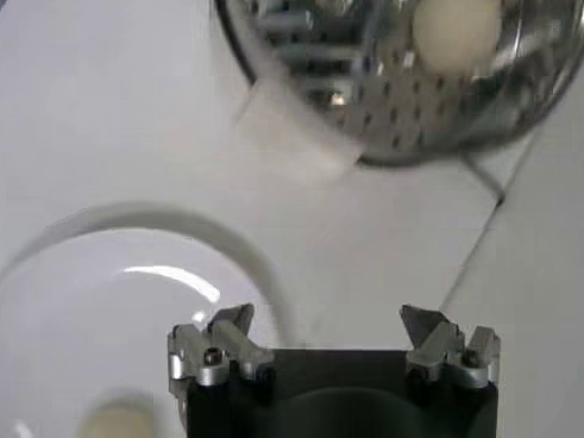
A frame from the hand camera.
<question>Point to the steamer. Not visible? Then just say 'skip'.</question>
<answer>(402, 70)</answer>
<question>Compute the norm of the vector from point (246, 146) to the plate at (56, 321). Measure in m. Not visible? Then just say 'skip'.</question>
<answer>0.268</answer>
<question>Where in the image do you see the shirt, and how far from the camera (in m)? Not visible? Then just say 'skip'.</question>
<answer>skip</answer>
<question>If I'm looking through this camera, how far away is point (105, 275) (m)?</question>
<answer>0.412</answer>
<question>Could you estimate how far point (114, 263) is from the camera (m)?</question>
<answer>0.412</answer>
